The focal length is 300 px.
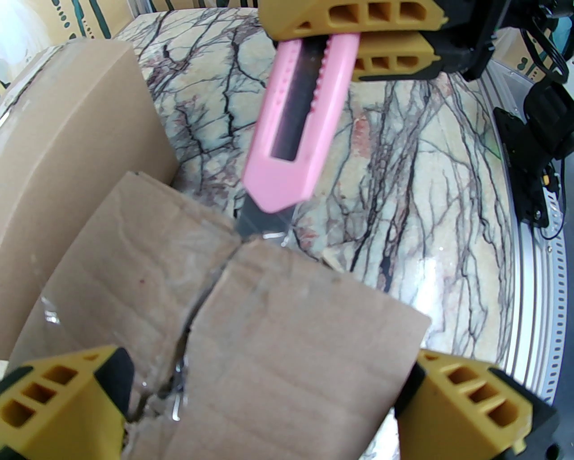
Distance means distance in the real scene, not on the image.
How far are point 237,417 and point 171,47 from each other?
0.52 metres

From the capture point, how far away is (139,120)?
8.38 inches

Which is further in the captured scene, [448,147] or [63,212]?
[448,147]

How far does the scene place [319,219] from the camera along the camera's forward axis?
0.911ft

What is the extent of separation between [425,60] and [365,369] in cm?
11.5

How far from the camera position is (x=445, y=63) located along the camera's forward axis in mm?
92

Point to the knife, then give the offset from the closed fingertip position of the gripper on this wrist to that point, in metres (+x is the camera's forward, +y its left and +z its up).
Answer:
[296,148], offset (0.004, -0.017, 0.069)

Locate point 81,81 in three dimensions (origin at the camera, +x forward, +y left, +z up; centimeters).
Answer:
(15.0, 11.5, 9.0)

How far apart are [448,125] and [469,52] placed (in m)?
0.29

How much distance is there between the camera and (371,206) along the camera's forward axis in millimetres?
279

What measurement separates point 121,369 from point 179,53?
1.530 ft

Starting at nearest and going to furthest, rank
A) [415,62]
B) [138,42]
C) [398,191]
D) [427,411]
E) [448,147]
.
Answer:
[427,411]
[415,62]
[398,191]
[448,147]
[138,42]

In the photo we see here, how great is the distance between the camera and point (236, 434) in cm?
7.2

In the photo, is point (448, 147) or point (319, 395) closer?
point (319, 395)

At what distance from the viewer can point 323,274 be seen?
0.297 ft

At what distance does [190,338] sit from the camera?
0.295 ft

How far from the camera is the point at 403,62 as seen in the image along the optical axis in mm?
100

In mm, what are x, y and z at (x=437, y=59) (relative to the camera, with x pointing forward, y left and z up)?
(91, -72, 65)
